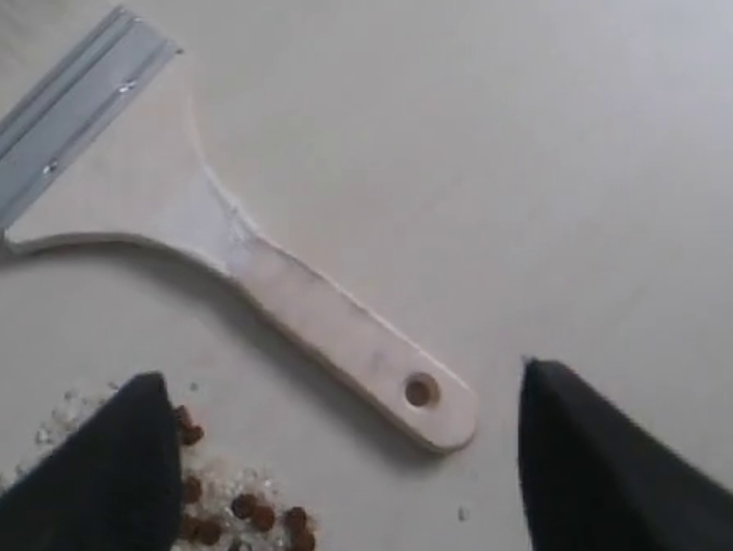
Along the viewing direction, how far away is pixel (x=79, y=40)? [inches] 11.4 inches
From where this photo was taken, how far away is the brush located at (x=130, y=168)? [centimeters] 28.3 centimeters
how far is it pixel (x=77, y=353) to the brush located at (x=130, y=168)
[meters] 0.066 meters
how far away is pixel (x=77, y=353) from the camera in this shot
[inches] 10.7 inches
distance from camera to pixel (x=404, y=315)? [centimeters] 29.2 centimeters
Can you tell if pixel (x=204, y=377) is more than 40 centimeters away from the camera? Nope
